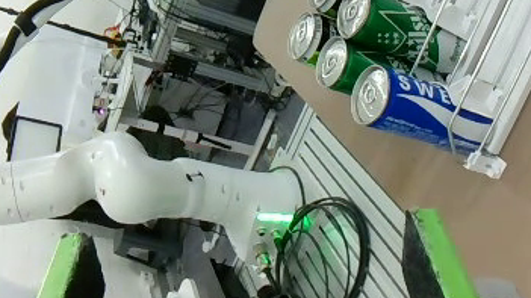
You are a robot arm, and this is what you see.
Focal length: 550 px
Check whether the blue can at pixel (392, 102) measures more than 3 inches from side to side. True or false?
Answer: False
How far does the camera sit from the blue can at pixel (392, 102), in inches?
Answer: 17.1 inches
